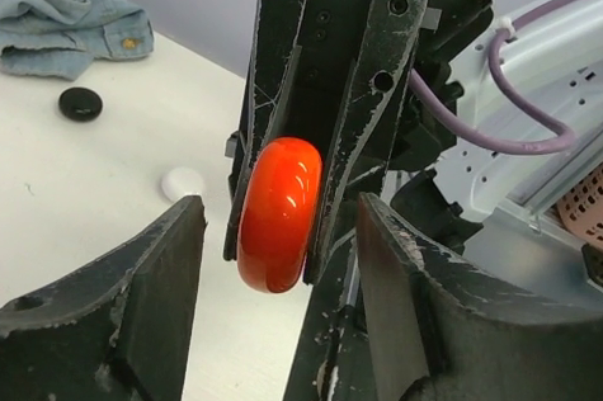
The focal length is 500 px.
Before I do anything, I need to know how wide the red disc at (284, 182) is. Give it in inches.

0.8 in

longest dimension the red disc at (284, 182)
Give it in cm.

4.7 cm

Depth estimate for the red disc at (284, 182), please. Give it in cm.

14.3 cm

